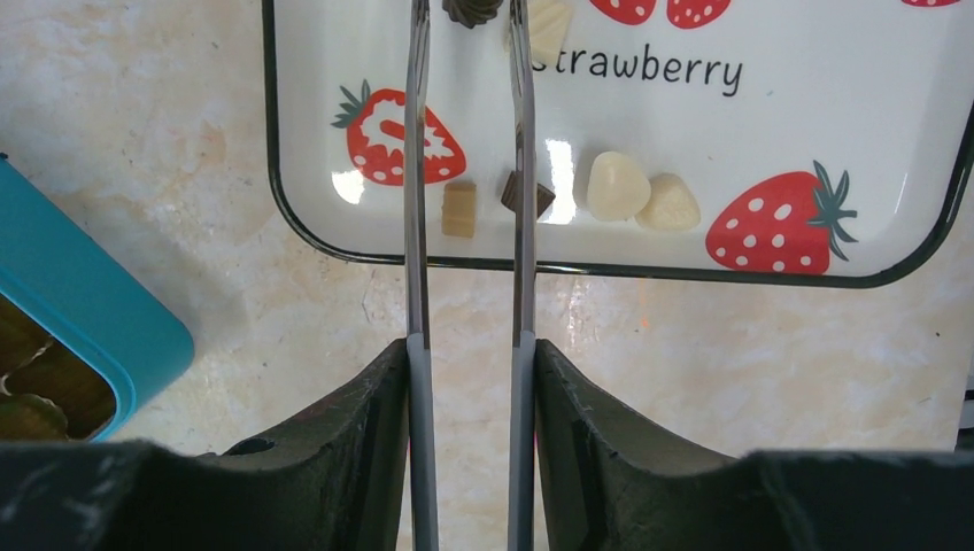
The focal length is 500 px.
- Which way across the photo must the teal box at (x=66, y=284) be dragged so that it reaches the strawberry tray at (x=779, y=103)? Answer right or left.
= right
- From the teal box at (x=66, y=284), is the strawberry tray at (x=779, y=103) down or up in the frame?
= up
